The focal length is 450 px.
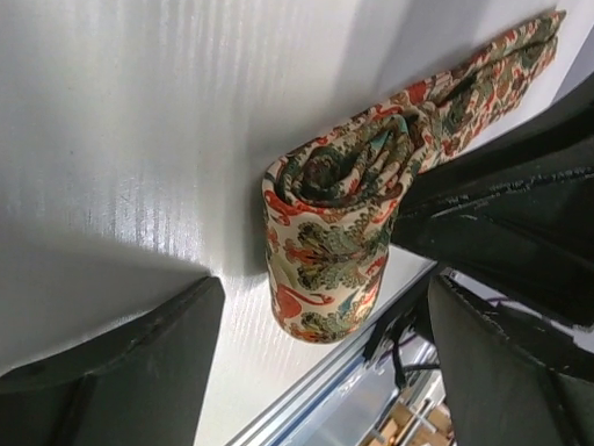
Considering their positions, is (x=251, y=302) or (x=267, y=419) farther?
(x=267, y=419)

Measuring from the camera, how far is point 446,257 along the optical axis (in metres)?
0.163

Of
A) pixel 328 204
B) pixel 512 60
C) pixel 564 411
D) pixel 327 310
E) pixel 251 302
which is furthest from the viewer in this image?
pixel 512 60

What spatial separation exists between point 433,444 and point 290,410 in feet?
14.063

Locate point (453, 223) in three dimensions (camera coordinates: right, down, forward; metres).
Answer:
(0.055, 0.000, 0.157)

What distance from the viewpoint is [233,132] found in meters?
0.118

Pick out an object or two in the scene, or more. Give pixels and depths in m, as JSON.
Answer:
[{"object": "roll", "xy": [326, 230], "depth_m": 0.129}]

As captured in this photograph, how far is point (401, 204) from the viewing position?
16.0 cm

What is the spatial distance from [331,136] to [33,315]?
0.099 metres

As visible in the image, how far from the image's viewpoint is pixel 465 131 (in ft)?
0.822

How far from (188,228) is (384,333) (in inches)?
12.29

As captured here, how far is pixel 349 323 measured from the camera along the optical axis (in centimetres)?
15.8

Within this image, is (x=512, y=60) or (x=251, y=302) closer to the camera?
(x=251, y=302)

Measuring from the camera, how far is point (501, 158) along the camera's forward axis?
0.532ft

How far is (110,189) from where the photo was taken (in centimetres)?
9.8

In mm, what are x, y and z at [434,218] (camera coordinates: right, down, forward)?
(48, -2, 157)

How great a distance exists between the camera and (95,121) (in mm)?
86

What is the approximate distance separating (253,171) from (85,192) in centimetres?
5.1
